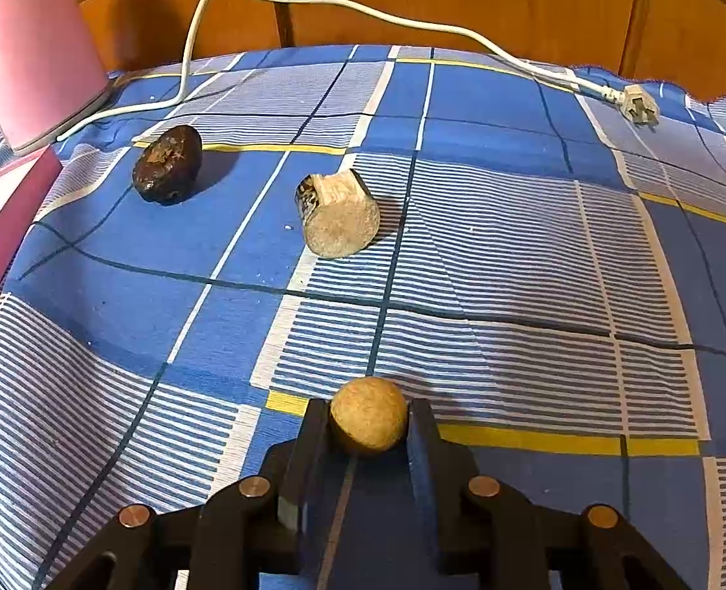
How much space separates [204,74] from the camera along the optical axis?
0.342 m

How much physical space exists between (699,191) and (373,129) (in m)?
0.230

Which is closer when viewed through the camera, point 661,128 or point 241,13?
point 661,128

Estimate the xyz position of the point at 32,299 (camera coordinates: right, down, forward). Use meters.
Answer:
(-0.156, 0.001, 0.140)

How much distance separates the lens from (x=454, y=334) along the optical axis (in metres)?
0.141

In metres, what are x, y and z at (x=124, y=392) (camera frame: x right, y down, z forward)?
(-0.091, 0.036, 0.129)

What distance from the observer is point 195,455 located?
4.52 inches

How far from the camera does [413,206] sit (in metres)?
0.188

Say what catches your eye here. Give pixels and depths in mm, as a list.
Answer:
- loose plug (638, 106): 242 mm
- dark fruit (167, 164): 188 mm
- small tan round fruit (368, 415): 106 mm
- cut stub (339, 224): 157 mm

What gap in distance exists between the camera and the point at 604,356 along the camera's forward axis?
0.426 feet

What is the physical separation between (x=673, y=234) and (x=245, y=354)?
222 mm

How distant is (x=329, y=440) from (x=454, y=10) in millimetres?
405

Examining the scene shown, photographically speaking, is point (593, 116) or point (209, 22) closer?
point (593, 116)

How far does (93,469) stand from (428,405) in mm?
117

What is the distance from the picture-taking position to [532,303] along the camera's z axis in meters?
0.147

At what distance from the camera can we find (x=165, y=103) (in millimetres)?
293

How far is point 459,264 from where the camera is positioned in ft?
0.535

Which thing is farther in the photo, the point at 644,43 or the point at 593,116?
the point at 644,43
